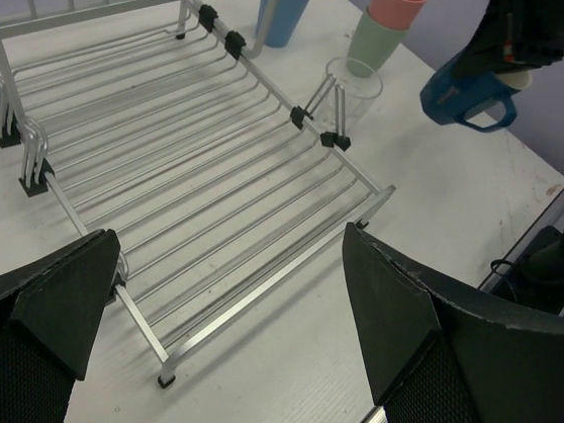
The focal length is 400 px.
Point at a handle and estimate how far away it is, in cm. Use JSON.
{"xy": [506, 99], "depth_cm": 44.8}
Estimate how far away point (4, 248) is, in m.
0.399
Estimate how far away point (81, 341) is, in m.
0.112
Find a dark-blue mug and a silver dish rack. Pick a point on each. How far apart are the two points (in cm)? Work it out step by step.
Dark-blue mug: pixel (450, 99), depth ≈ 49.6 cm
Silver dish rack: pixel (156, 132), depth ≈ 52.8 cm
Offset across the image ≈ 38.1 cm
Depth offset = 52.8 - 49.6 = 3.2 cm
Total distance = √(offset across the image² + depth offset²) = √(38.1² + 3.2²) = 38.2 cm
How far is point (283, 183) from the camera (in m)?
0.522
